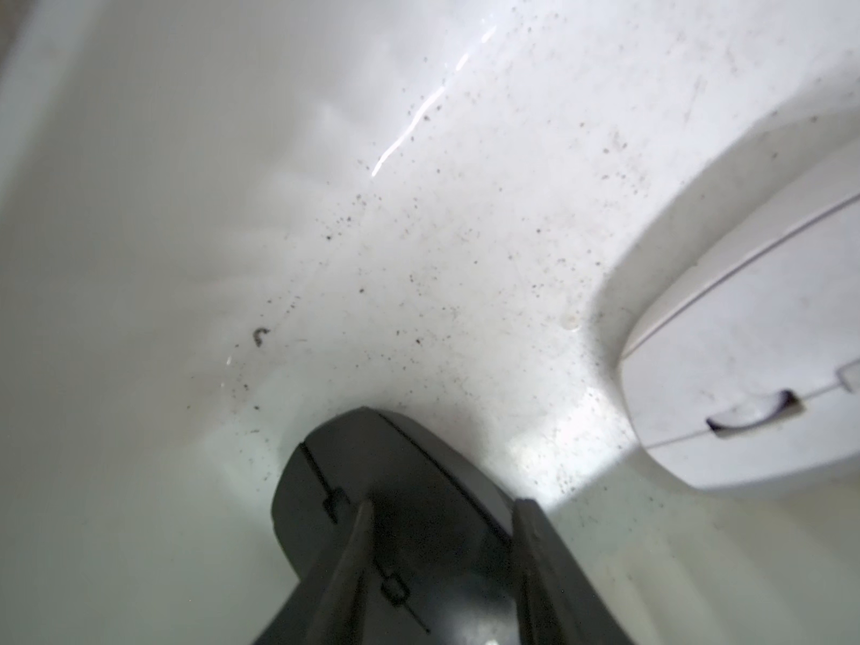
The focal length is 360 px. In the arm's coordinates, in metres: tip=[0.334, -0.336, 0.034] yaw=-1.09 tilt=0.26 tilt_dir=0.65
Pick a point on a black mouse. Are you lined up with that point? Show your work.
Black mouse: pixel (420, 491)
Where the gripper would land: (447, 517)
Gap right in the image ≈ -0.007 m
Gap up in the image ≈ 0.007 m
Image right, in the arm's axes = (cos(yaw), sin(yaw)) = (cos(-1.09), sin(-1.09)) = (0.462, -0.887)
Image up, in the arm's axes = (-sin(yaw), cos(yaw)) = (0.887, 0.462)
Move = gap right × image right + gap up × image up = -0.007 × (0.462, -0.887) + 0.007 × (0.887, 0.462) = (0.003, 0.009) m
New position = tip + move = (0.334, -0.336) + (0.003, 0.009) = (0.337, -0.327) m
Length of the move = √(0.003² + 0.009²) = 0.009 m
Lined up (within 0.02 m)? 0.009 < 0.02, so yes
